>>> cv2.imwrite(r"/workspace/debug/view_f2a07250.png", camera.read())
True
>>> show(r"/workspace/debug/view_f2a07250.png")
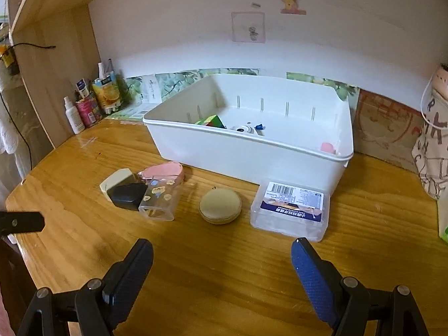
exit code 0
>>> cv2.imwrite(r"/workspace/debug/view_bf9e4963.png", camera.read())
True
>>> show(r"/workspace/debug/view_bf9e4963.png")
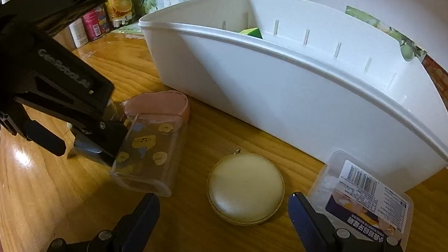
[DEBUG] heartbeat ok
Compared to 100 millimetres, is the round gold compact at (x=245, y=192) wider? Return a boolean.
false
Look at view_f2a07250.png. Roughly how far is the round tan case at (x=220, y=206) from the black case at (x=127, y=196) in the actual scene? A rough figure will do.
Close to 137 millimetres.
